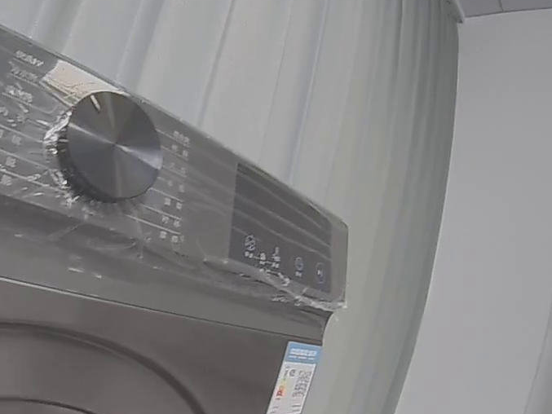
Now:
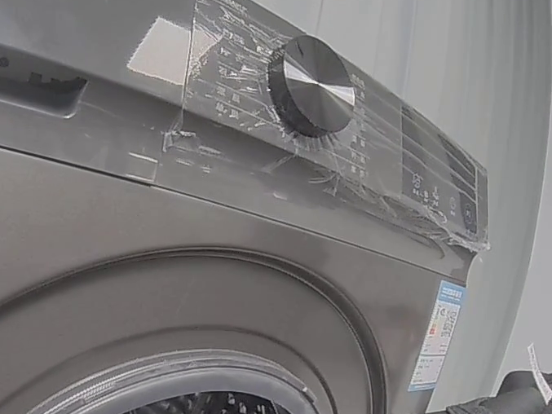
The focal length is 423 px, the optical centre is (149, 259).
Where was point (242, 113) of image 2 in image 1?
[17, 179]
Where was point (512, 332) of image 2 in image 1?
[410, 367]
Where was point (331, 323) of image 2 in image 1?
[148, 392]
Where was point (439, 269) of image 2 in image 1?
[286, 331]
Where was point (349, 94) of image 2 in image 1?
[156, 155]
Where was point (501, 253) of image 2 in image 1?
[394, 303]
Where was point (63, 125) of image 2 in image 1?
out of view
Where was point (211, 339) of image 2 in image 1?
[1, 411]
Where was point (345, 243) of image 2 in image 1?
[157, 311]
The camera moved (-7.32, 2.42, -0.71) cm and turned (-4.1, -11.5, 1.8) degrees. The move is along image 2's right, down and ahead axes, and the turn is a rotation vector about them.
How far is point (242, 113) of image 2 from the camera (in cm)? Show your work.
Same point in image 1: (17, 179)
Lens distortion: too large to triangulate
Estimated depth ≈ 21.0 cm
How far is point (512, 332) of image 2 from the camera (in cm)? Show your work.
Same point in image 1: (410, 367)
Lens distortion: too large to triangulate
Estimated depth ≈ 185.5 cm
